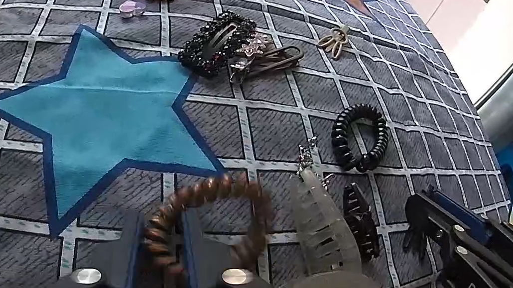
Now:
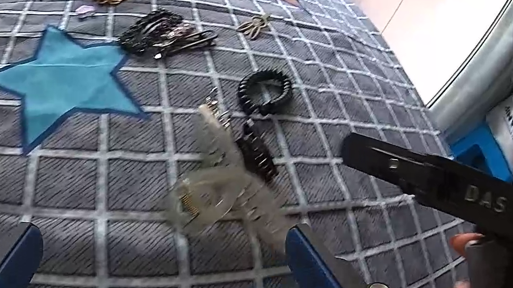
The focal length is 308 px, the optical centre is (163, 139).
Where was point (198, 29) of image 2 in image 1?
[276, 42]
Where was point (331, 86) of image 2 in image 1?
[416, 123]
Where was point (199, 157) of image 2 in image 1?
[295, 239]
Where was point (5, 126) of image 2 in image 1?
[23, 186]
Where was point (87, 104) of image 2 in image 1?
[143, 155]
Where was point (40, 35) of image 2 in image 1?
[70, 41]
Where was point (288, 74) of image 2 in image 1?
[378, 109]
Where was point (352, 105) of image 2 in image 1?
[435, 148]
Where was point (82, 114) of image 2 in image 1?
[137, 171]
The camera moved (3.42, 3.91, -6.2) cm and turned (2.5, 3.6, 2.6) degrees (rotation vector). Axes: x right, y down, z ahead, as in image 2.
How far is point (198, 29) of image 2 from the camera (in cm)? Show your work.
Same point in image 1: (276, 42)
Lens distortion: too large to triangulate
Estimated depth ≈ 28.6 cm
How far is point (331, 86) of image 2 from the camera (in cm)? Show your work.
Same point in image 1: (416, 123)
Lens distortion: too large to triangulate
Estimated depth ≈ 27.3 cm
